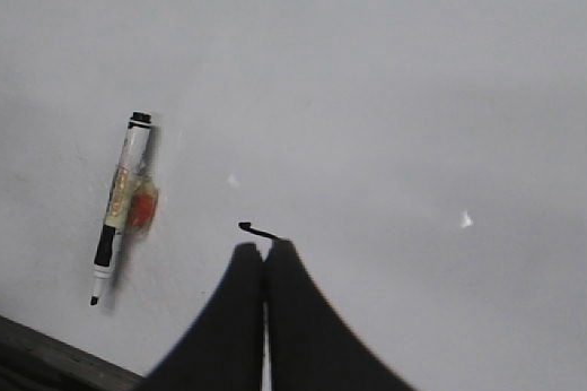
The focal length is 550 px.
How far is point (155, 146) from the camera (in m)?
0.40
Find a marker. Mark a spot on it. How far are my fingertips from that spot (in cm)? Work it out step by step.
Where the fingertips would meet: pixel (267, 283), depth ≈ 11.7 cm
Marker: pixel (130, 166), depth ≈ 37.9 cm
Forward = object depth - fingertip depth = 37.9 - 11.7 = 26.2 cm
Right of the fingertips ≈ -9.2 cm
Down from the fingertips ≈ -0.9 cm
Straight-line distance = √(forward² + right² + down²) = √(26.2² + (-9.2)² + (-0.9)²) = 27.8 cm
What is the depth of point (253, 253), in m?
0.11
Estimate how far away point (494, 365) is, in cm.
28.7
